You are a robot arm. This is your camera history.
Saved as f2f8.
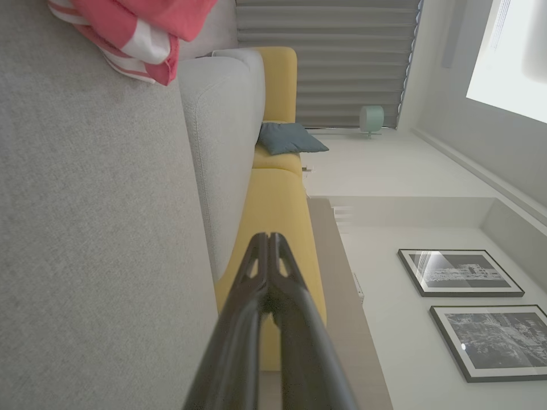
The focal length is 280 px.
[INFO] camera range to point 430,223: 2.28 meters
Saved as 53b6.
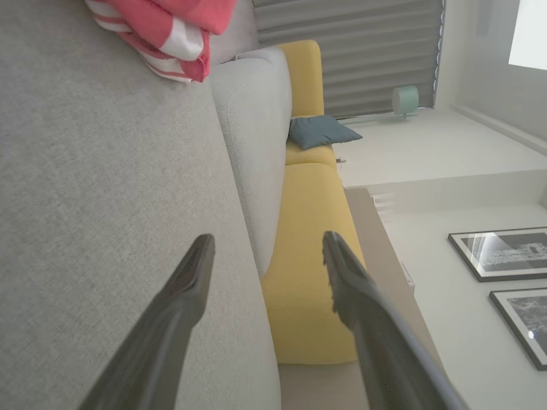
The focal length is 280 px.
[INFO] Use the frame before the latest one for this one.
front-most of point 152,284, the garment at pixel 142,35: the garment at pixel 142,35
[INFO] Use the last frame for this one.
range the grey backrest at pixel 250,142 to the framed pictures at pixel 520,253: 1.84 meters
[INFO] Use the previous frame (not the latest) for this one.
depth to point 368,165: 2.70 meters
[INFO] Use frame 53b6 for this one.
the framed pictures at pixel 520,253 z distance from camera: 1.63 meters
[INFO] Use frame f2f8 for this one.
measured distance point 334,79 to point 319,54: 0.35 meters
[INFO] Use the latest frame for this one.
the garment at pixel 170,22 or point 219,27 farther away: point 219,27
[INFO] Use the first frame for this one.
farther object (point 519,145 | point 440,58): point 440,58
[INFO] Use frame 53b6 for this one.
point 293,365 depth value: 0.96 meters
